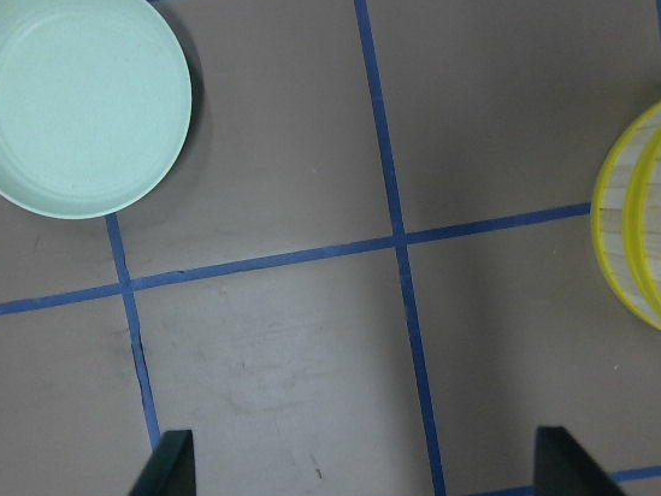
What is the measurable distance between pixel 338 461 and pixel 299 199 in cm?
23.3

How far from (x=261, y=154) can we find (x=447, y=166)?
0.157 meters

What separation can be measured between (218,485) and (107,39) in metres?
0.398

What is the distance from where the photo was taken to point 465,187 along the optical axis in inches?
18.60

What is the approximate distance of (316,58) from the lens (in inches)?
18.28

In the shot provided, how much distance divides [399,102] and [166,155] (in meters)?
0.198

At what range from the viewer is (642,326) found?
48.1 cm

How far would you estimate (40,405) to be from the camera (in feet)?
1.616

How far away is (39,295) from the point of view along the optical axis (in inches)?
19.06

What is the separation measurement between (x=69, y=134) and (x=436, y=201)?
316 mm

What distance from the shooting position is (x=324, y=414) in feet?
1.610

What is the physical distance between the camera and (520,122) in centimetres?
46.7

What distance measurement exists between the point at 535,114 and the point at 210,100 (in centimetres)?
27.2

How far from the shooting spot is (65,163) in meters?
0.469

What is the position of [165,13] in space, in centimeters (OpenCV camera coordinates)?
(-13.8, -19.6, 46.2)

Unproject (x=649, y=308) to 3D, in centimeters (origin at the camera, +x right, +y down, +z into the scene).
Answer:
(24.2, 4.6, 42.9)

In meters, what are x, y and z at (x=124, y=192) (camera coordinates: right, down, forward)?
(-0.173, -0.047, 0.464)

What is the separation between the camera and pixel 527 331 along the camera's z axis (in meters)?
0.482
